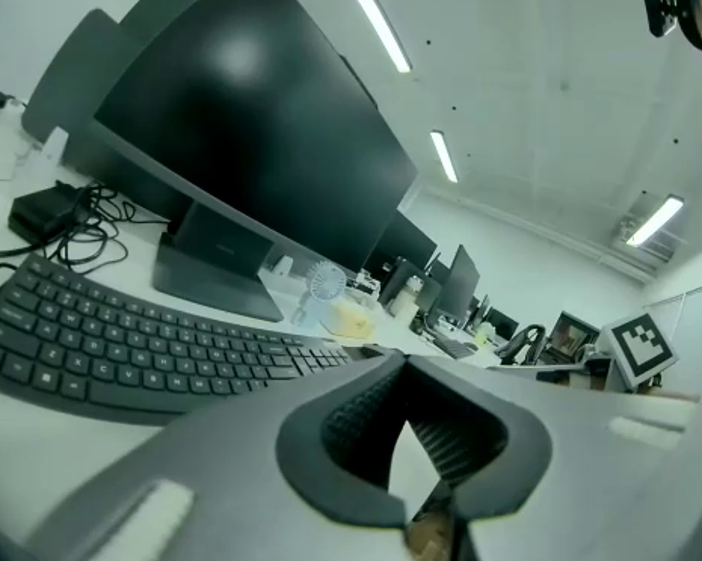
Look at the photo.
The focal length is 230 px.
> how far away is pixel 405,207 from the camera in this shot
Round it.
449 cm
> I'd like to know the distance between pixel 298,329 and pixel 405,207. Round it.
455 cm
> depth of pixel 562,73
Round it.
104 cm
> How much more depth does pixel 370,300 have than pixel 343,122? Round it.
43 cm
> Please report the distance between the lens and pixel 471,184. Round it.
391 cm
